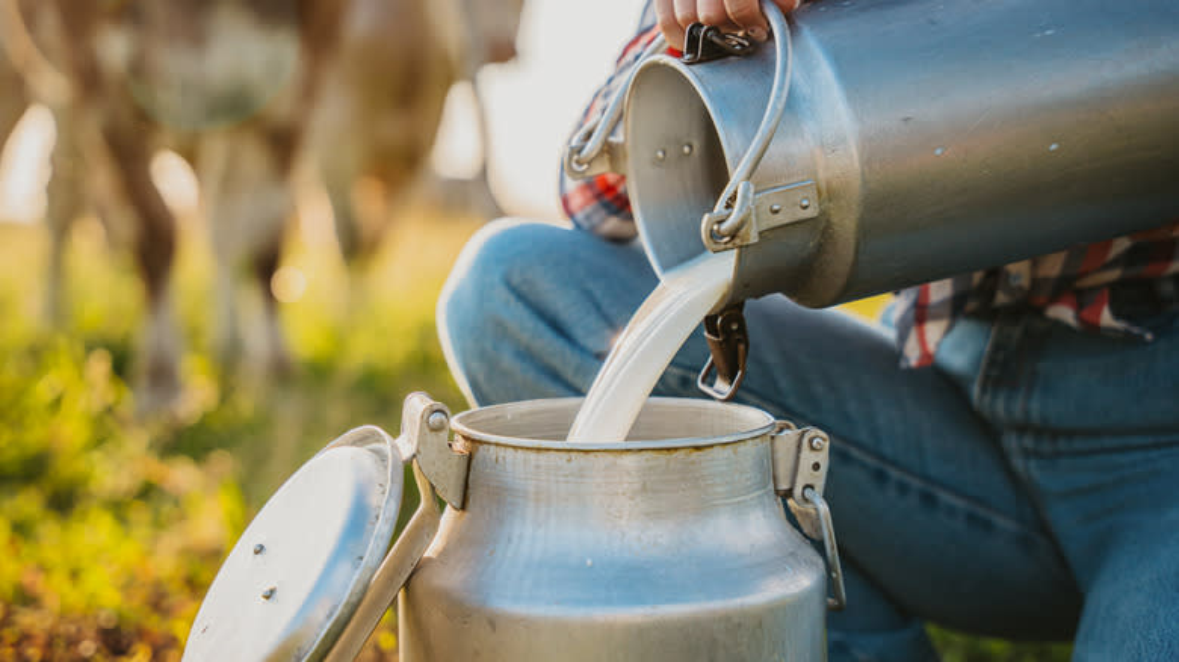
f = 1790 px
Q1. So how long's the metal latch at <807, 493> in centimeters?
A1. 10.0 centimeters

Q2. Give me the direct distance from the metal handle at <603, 127> to the metal latch at <807, 493>. I need it in centimeters.
A2. 23.2 centimeters

